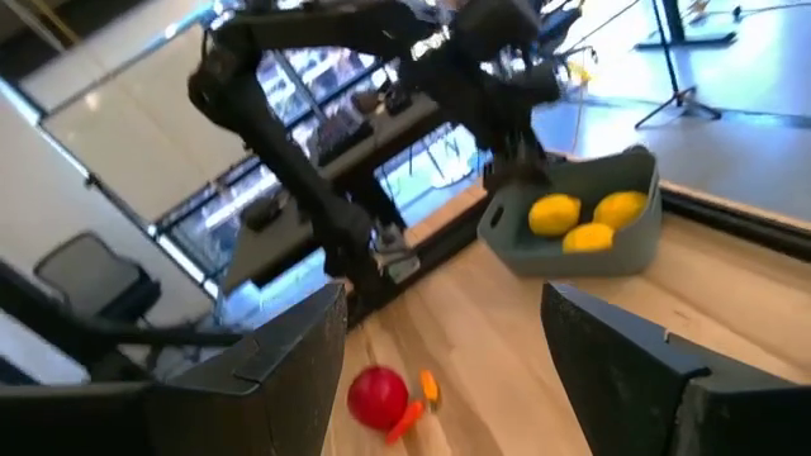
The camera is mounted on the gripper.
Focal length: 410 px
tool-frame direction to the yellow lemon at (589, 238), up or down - Down.
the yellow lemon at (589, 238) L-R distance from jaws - Right: 7.3 inches.
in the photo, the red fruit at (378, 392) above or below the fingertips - Below.
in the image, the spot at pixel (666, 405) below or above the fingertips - Below.
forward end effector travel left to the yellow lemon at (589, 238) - 12.8 inches.
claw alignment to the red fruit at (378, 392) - Left: 2.0 inches; down: 10.6 inches.
